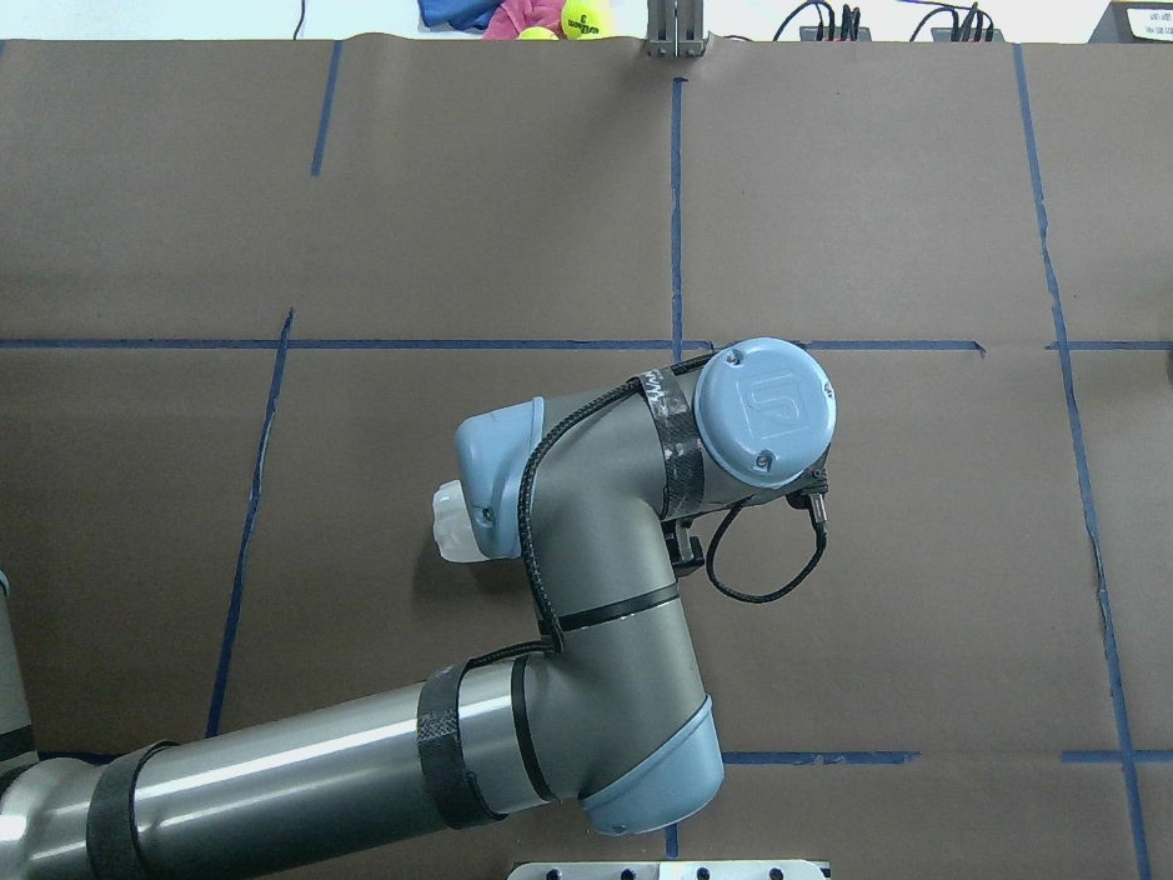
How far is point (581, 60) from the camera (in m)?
1.027
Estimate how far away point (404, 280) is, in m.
0.926
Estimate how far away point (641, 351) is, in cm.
89.4
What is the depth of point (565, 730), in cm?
42.0
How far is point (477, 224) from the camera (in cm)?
94.3
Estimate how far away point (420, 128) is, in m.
0.989
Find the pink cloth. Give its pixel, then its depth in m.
(512, 16), 1.158 m
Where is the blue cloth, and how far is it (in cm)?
(471, 15), 117.1 cm
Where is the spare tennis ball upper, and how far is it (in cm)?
(580, 19), 112.2 cm
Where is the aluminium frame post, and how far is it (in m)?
(673, 28), 0.990 m
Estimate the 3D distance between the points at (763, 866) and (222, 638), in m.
0.517
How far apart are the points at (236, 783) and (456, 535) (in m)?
0.349
